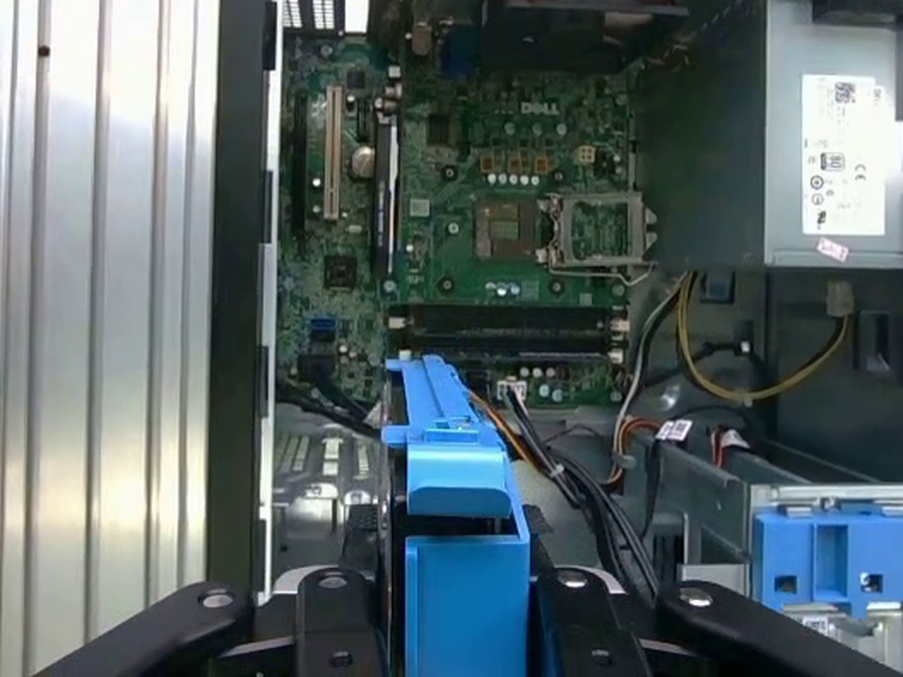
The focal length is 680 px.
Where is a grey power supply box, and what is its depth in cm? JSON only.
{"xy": [779, 134], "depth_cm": 32.6}
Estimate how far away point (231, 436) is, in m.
0.288
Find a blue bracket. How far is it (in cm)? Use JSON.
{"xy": [466, 582], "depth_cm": 11.3}
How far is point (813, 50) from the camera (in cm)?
32.8
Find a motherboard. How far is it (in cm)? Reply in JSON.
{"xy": [462, 224], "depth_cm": 45.7}
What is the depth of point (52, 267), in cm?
45.3
